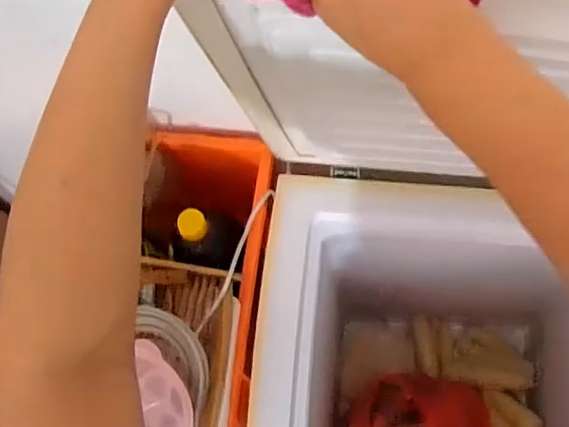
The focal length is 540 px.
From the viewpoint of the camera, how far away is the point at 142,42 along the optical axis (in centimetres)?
27.2

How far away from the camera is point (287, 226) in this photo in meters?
0.796

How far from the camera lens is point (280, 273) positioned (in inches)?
30.12

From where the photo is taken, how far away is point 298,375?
711mm

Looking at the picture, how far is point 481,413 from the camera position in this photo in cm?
96.0

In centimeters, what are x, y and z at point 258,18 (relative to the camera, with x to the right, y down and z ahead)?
(-2.5, -14.0, 37.7)

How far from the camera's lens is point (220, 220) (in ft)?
2.603

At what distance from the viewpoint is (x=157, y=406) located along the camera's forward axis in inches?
23.51

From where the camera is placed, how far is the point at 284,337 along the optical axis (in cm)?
72.6

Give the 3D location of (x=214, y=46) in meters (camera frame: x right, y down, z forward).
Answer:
(-0.066, -0.142, 0.453)

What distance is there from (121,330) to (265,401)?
0.474m

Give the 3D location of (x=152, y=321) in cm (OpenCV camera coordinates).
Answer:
(-16.4, 12.7, 62.9)

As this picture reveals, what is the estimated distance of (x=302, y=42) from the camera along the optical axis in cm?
39.5
